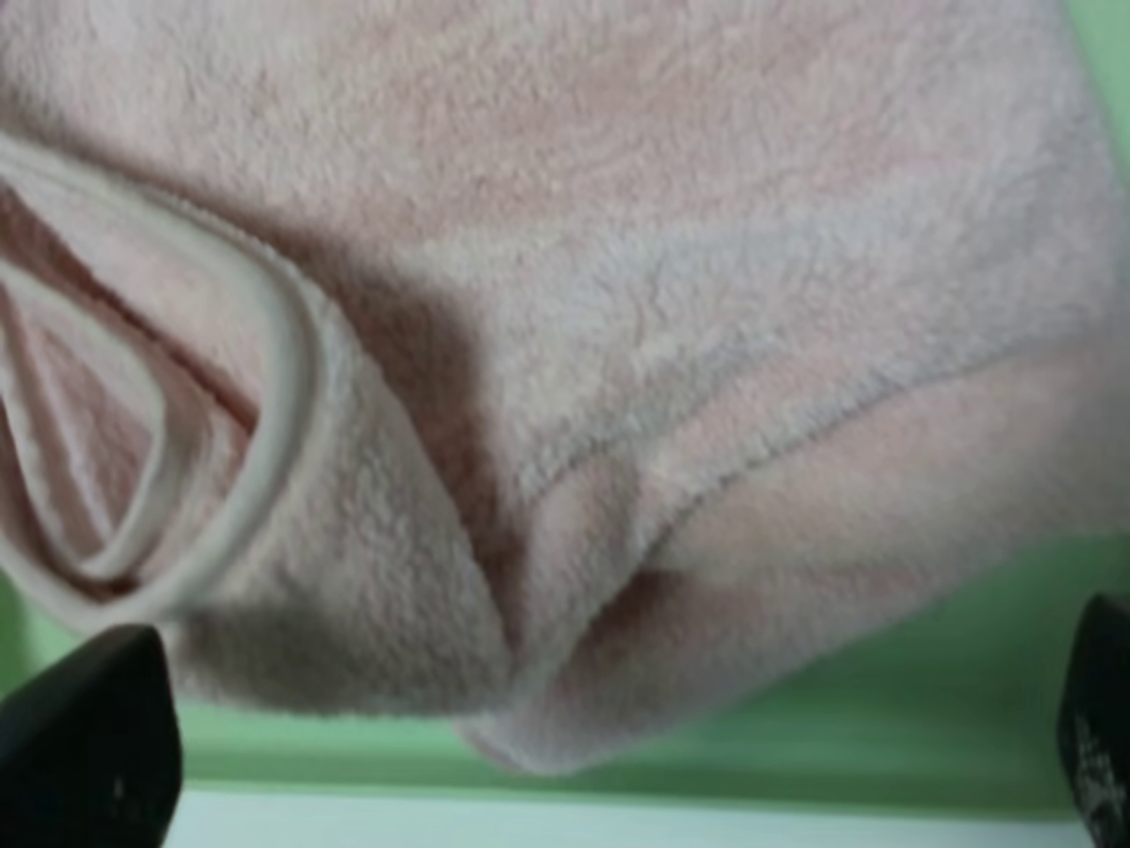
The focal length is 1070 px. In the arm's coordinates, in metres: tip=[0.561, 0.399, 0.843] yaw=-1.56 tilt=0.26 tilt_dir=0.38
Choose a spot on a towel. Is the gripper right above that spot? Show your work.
Towel: pixel (523, 371)
Spot straight below the gripper: (623, 563)
Offset right in the picture ≈ -0.017 m
Offset up in the picture ≈ 0.031 m
Picture right, in the arm's axes = (cos(yaw), sin(yaw)) = (cos(-1.56), sin(-1.56)) = (0.011, -1.000)
Picture up, in the arm's axes = (-sin(yaw), cos(yaw)) = (1.000, 0.011)
Move = offset right · picture right + offset up · picture up = -0.017 · (0.011, -1.000) + 0.031 · (1.000, 0.011) = (0.031, 0.017) m
Target = tip + move = (0.561, 0.399) + (0.031, 0.017) = (0.592, 0.416) m
Length of the move = √(0.031² + 0.017²) = 0.035 m
Lined up (within 0.02 m)? 0.035 ≥ 0.02, so no
